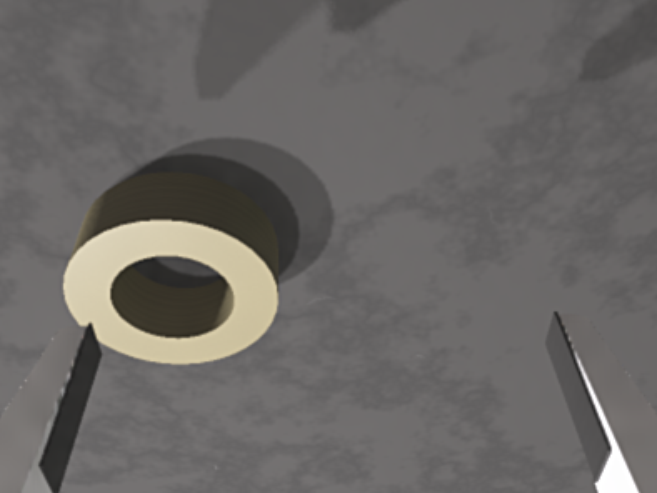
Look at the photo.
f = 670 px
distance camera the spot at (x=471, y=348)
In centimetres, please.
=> 22.7
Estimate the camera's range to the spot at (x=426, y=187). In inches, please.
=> 7.0
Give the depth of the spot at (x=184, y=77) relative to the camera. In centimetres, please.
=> 15.2
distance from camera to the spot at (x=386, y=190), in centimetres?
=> 17.8
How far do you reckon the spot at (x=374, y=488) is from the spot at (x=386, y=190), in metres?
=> 0.163
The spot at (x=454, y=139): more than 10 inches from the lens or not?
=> no
